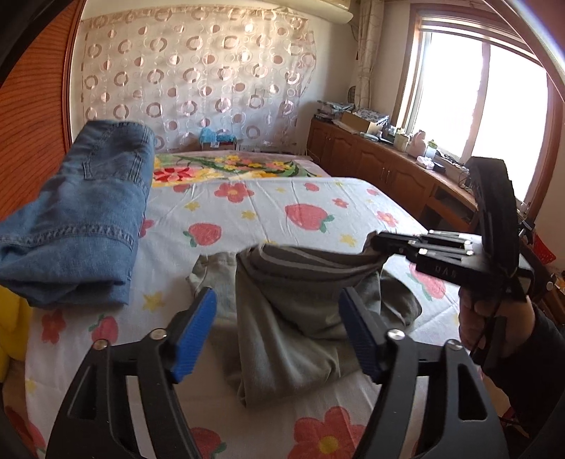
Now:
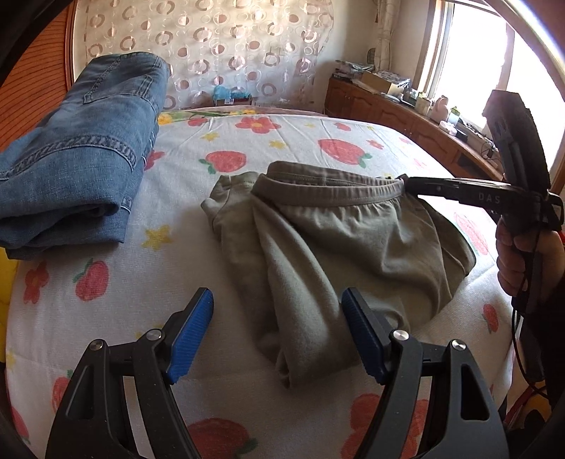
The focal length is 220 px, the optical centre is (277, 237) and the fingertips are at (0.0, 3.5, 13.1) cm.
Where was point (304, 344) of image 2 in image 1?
[259, 378]
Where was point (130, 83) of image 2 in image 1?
[123, 164]
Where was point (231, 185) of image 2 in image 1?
[208, 263]
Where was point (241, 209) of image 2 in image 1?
[216, 284]
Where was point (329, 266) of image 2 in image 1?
[283, 323]
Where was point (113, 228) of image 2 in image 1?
[120, 294]
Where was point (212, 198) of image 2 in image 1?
[194, 273]
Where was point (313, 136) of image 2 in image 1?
[281, 202]
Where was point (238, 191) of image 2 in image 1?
[213, 268]
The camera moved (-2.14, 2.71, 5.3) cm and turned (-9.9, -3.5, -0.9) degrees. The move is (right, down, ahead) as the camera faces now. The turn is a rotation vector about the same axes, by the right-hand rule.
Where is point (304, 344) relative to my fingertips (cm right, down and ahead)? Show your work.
Match in image 1: (259, 378)
Lens distortion: too large to triangulate
Depth by eye ≈ 8.6 cm
Right of the camera ≈ 1.2 cm
Down from the camera ≈ 4.6 cm
From the fingertips = (right, down, depth) − fingertips = (1.2, 4.6, 8.6) − (0.0, 3.5, 13.1) = (1.2, 1.1, -4.5) cm
Between the fingers? maybe
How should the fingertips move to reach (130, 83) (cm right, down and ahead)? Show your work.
Match in image 1: (123, 164)
Lens distortion: too large to triangulate
Depth by eye ≈ 13.6 cm
Right of the camera ≈ -14.3 cm
Down from the camera ≈ -15.0 cm
From the fingertips = (right, down, depth) − fingertips = (-14.3, -15.0, 13.6) − (0.0, 3.5, 13.1) = (-14.3, -18.5, 0.5) cm
Between the fingers? no
